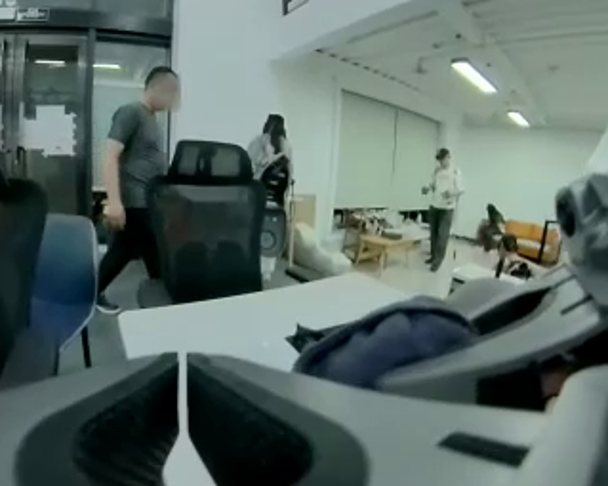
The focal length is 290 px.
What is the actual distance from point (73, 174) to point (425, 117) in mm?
6143

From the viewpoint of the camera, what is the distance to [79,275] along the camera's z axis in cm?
88.6

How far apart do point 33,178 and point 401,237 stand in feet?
16.53

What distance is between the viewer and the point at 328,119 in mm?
3945

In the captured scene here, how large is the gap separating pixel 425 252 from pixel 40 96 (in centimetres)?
605.0

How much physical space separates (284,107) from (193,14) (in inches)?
60.82

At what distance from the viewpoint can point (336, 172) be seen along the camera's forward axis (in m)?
4.28

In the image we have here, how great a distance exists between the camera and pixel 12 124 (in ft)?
5.40

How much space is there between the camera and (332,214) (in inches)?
174.27

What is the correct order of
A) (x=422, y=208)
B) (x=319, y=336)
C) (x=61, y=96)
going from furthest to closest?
(x=422, y=208) → (x=61, y=96) → (x=319, y=336)

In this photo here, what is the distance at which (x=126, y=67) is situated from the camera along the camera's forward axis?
231.5 cm

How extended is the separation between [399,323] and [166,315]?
0.48 m

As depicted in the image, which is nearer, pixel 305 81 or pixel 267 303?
pixel 267 303

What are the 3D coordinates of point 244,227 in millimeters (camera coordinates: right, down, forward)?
(-235, -61, 1172)

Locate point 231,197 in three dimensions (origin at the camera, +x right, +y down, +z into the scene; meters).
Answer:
(-0.279, -0.182, 1.118)

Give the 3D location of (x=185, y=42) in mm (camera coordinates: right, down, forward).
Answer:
(-1074, -2126, 2428)

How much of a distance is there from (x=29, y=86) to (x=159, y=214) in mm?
2615

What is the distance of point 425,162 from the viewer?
592.7cm

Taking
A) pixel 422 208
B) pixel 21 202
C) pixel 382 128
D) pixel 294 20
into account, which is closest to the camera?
pixel 21 202

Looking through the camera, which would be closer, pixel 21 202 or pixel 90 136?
pixel 21 202

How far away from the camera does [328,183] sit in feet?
13.86

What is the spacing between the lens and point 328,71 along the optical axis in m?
3.75
